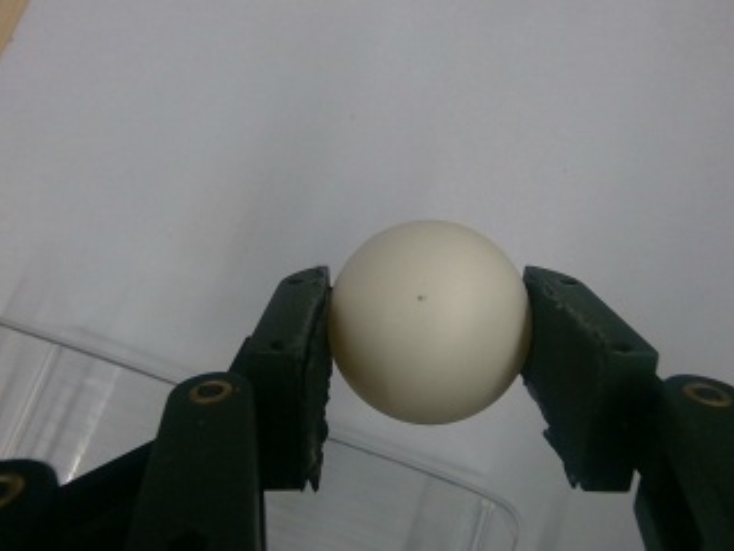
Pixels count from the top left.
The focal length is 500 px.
- cream-white ball visible: yes
